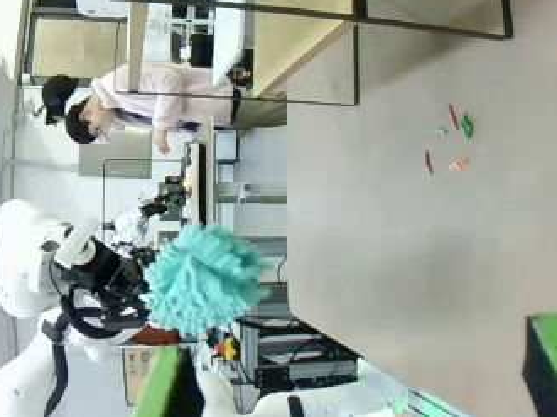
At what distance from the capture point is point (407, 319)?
0.741 metres

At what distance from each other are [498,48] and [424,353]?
367 millimetres

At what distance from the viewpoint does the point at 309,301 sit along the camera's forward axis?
1143mm

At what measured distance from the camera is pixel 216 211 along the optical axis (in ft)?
8.817

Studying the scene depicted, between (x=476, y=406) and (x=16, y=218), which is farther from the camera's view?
(x=16, y=218)

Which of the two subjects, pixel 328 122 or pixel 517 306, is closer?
pixel 517 306

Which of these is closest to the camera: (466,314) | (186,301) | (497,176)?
(497,176)

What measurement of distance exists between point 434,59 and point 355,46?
0.257 metres

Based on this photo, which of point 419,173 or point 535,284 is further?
point 419,173

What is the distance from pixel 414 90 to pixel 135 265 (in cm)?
45.0

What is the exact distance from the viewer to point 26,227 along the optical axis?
86.0 centimetres

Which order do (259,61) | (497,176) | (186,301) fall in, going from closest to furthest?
(497,176) → (186,301) → (259,61)

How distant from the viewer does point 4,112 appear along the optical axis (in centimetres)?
538.7

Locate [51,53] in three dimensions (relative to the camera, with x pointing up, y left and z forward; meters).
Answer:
(1.589, 2.433, 5.984)

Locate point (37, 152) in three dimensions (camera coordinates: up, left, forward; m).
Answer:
(0.521, 2.436, 5.791)

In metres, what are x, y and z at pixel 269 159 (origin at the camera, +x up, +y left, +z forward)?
(0.334, 0.066, 4.149)

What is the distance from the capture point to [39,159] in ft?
19.015

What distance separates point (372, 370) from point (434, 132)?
0.644 meters

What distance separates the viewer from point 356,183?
90.9 centimetres

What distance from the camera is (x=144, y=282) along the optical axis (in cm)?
83.5

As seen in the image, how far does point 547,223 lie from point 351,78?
51.0 centimetres

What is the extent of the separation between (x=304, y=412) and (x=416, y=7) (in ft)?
2.369

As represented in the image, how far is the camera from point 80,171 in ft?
19.428
